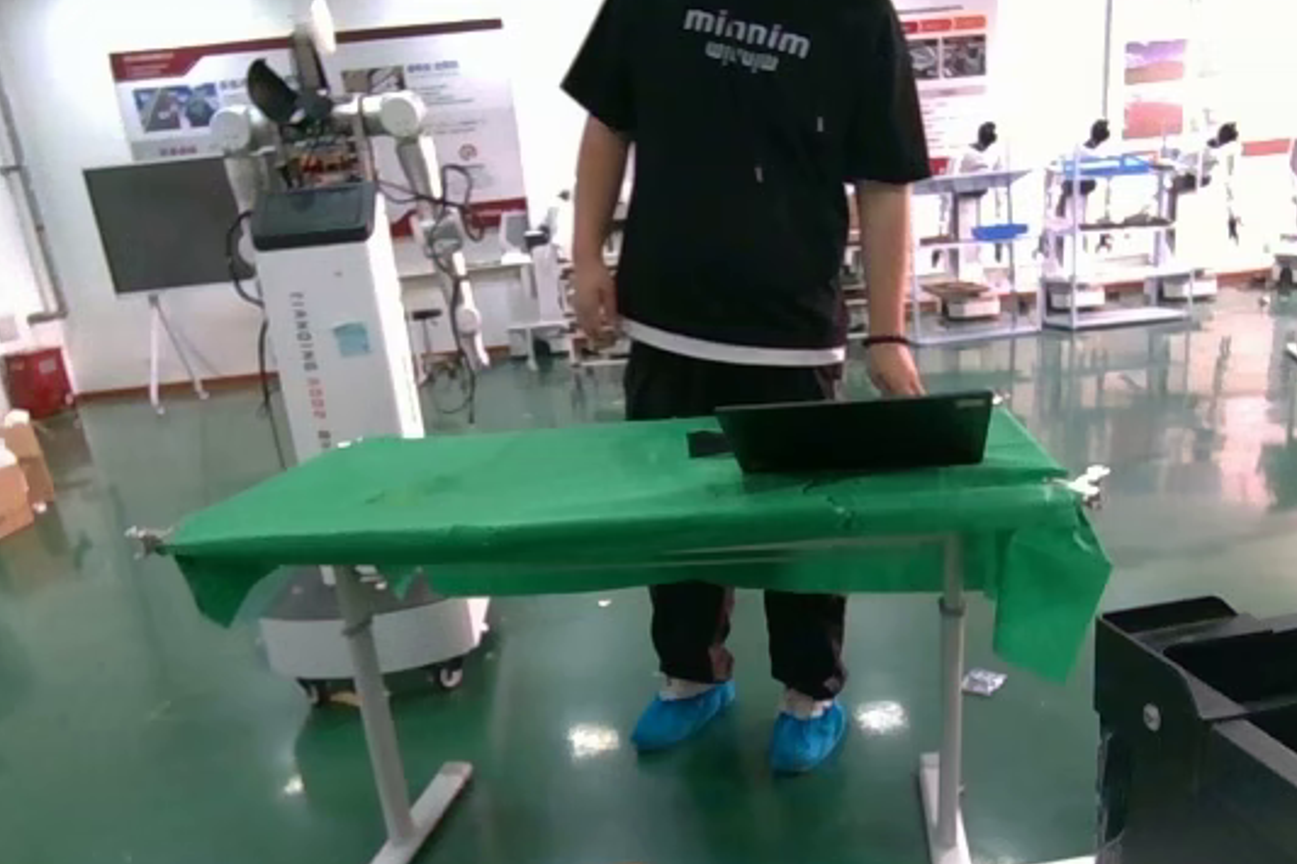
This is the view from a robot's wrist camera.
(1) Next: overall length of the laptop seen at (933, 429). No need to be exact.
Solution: It measures roughly 0.33 m.
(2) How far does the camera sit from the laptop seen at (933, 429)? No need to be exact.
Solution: Estimated at 1.16 m.
